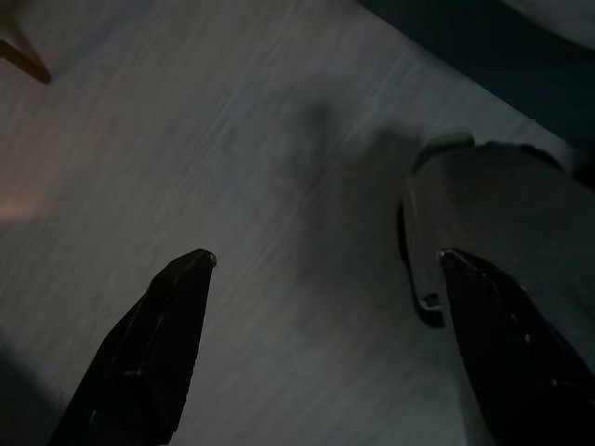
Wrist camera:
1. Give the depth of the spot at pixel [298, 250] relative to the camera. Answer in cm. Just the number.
57.8
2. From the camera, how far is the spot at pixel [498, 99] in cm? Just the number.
49.2
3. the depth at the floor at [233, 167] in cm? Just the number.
56.5
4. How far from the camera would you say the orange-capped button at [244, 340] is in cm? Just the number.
not in view
